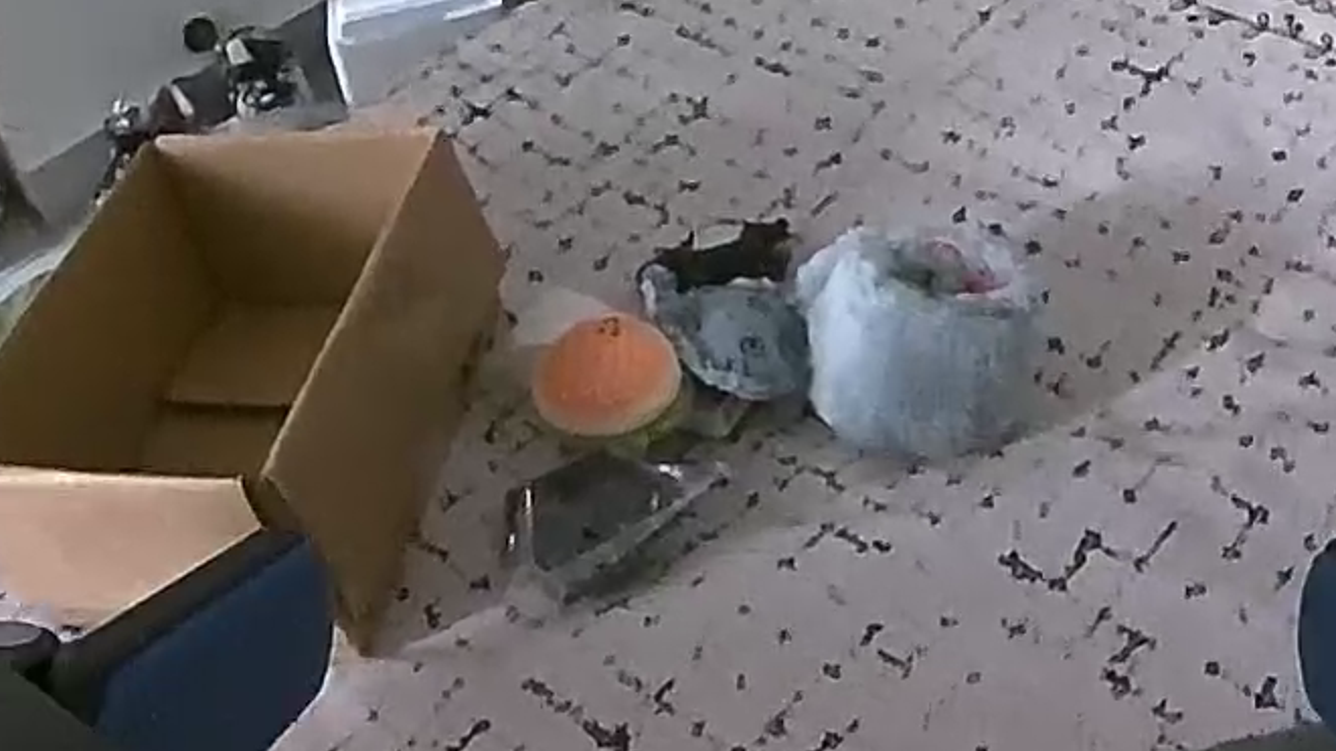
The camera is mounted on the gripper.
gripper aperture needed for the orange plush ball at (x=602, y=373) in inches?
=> The breadth of the orange plush ball at (x=602, y=373) is about 2.2 inches.
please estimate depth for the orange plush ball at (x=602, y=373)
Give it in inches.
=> The orange plush ball at (x=602, y=373) has a depth from the camera of 21.2 inches.
